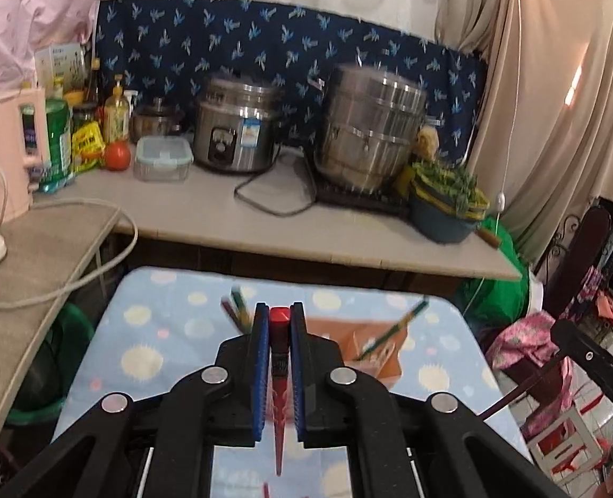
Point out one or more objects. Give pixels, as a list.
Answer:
- red tapered chopstick [280,392]
- green chopsticks [396,326]

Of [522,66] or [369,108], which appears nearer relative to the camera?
[369,108]

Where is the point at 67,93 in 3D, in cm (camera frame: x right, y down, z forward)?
(-75.7, -49.0, 74.5)

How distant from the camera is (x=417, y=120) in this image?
2.543 ft

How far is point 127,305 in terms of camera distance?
48.1 centimetres

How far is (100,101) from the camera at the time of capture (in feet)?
2.61

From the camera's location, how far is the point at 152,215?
641 millimetres

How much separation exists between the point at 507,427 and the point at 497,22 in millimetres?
1250

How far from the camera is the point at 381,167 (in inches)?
32.64

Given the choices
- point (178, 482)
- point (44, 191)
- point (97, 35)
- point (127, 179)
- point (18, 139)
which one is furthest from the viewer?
point (97, 35)

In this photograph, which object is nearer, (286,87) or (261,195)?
(261,195)

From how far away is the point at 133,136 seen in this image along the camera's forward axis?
2.956ft

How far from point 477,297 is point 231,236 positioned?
847mm

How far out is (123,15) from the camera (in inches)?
30.45

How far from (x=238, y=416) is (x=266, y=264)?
649 millimetres

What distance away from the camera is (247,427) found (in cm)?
6.6

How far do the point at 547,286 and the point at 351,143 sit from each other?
1.18m

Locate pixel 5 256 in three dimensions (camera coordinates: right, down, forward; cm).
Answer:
(-50.2, 2.5, 37.3)
